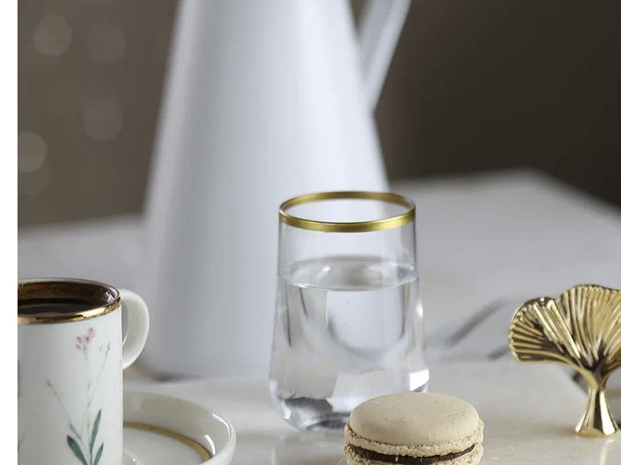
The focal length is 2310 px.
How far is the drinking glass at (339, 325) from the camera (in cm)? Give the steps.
Endpoints: (339, 191), (339, 430)
True size: about 8.7 cm
Apparent size = 430 - 191 = 239 px
Depth = focal length * true size / apparent size = 2310 * 8.7 / 239 = 84.1 cm
